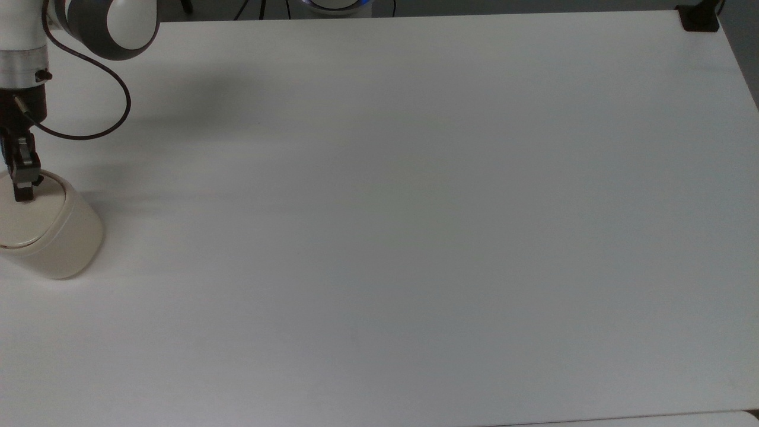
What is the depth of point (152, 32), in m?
0.648
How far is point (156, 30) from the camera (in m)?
0.665
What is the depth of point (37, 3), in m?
0.613
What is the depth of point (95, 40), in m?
0.615
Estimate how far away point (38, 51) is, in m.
0.636
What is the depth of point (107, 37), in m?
0.612
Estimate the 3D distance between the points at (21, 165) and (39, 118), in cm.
6.4
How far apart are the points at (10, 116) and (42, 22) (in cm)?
12.2
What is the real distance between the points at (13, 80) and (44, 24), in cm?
8.1
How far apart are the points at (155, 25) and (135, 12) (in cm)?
3.5
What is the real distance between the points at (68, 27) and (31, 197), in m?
0.266
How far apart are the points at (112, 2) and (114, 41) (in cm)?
4.3
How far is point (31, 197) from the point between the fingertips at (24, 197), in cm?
1.1
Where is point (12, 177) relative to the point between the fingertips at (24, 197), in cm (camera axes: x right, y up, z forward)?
1.8, 2.6, -5.0
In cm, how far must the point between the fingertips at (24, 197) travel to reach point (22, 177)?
6.1
